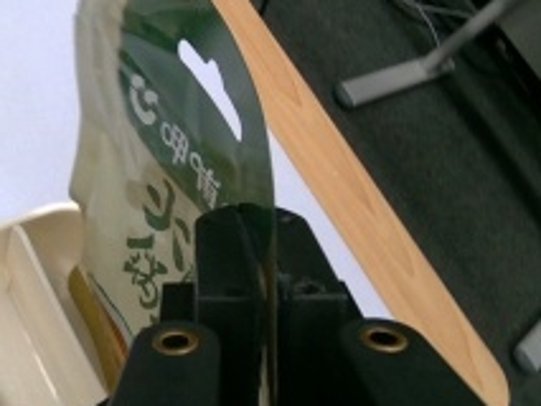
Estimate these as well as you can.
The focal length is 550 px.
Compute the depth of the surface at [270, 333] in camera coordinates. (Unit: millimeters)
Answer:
~77 millimeters
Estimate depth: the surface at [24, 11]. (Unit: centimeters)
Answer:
~29.3 centimeters
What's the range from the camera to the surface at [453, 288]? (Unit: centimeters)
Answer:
~140.3 centimeters
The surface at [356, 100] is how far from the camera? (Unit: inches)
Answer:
~57.6 inches
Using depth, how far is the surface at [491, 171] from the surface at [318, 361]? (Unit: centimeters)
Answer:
~172.2 centimeters
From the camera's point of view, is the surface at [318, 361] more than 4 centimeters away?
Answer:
yes
